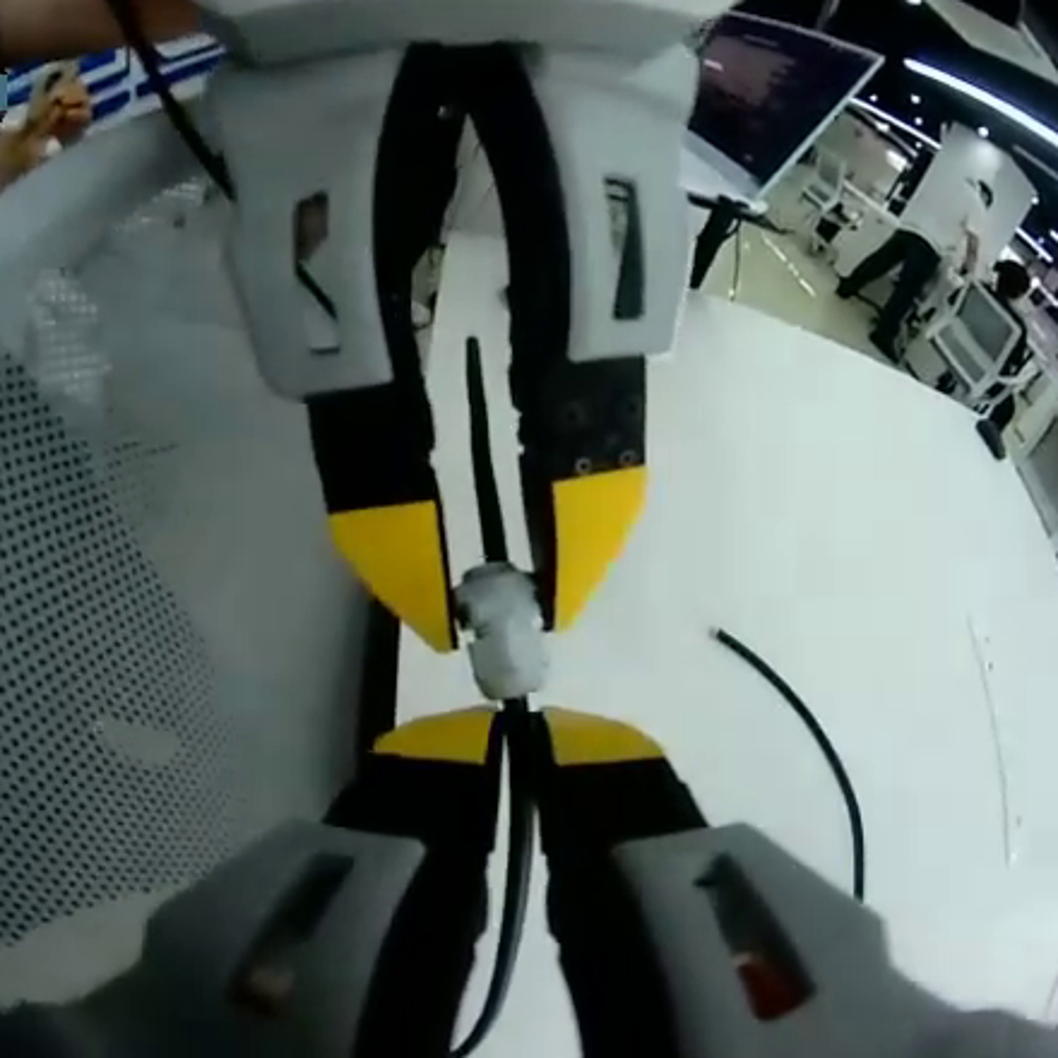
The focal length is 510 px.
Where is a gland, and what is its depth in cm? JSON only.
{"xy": [498, 633], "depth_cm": 10.9}
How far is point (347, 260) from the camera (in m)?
0.070
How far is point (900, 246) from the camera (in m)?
2.580
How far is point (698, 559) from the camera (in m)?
0.331
